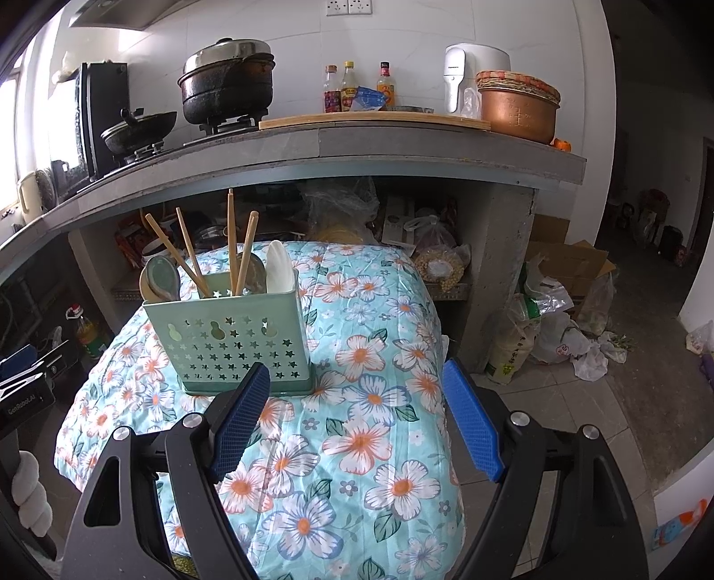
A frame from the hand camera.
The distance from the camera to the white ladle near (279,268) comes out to 0.283 meters.
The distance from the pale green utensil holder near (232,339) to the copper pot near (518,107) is 0.675 meters.
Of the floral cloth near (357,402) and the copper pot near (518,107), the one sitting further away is the copper pot.
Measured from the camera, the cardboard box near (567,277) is 0.847 meters away.
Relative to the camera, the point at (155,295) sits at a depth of 0.284 meters.
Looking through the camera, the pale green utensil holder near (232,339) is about 0.276 meters away.
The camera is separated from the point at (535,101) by 0.380 meters.
